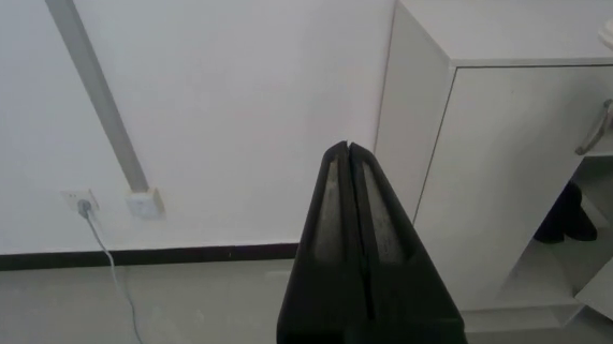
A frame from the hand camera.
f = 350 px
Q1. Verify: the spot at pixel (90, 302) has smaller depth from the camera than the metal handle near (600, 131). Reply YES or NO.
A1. NO

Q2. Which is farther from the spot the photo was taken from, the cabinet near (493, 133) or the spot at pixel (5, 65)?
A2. I think the spot at pixel (5, 65).

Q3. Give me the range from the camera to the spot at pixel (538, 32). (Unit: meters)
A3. I'd estimate 0.446 m.

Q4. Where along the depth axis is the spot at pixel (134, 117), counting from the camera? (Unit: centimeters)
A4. Looks like 74.6 cm.

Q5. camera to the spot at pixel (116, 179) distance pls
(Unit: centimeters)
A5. It's roughly 85.5 cm from the lens.

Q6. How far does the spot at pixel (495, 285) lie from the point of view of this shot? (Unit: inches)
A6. It's about 30.1 in away.

